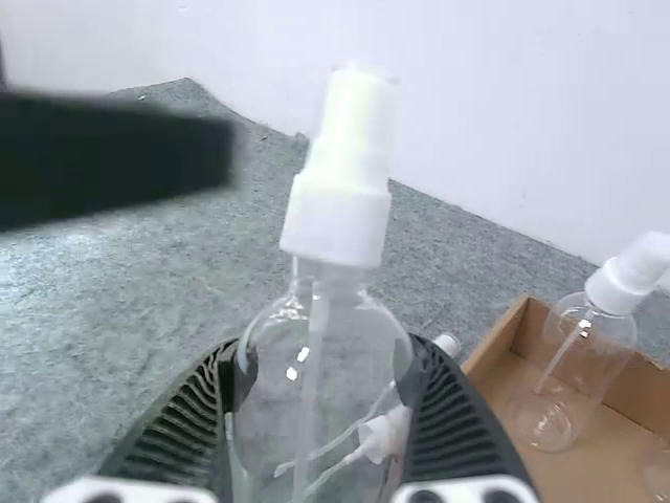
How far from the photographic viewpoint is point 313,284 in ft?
0.354

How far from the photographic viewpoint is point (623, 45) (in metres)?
0.427

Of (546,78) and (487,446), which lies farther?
(546,78)

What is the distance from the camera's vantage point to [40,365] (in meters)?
0.314

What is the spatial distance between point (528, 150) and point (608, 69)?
0.361 ft

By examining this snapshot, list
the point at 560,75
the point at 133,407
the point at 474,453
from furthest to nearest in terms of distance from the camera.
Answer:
1. the point at 560,75
2. the point at 133,407
3. the point at 474,453

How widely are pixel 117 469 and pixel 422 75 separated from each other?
0.549 m

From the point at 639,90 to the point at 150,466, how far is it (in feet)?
1.662

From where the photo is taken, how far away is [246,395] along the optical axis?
111 millimetres

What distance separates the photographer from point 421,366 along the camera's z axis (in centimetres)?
11.5

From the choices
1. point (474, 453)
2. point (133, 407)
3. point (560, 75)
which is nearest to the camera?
point (474, 453)

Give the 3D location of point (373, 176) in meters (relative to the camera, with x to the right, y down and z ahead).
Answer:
(0.006, -0.017, 0.106)

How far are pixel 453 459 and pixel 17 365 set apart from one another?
12.90 inches

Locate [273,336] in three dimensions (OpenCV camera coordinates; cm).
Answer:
(-1.7, 2.0, 11.1)

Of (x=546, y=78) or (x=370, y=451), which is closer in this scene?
(x=370, y=451)

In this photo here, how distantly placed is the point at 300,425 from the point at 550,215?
0.513 meters

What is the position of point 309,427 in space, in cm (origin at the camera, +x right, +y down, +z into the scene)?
(-0.8, 4.0, 10.9)

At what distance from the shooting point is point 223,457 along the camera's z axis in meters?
0.090

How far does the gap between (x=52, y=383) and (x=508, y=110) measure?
48.7 cm

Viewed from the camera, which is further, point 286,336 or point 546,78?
point 546,78

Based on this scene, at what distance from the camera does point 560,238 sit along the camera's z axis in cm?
55.4

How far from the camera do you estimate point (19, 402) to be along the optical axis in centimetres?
29.2

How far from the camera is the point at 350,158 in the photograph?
10.4 centimetres
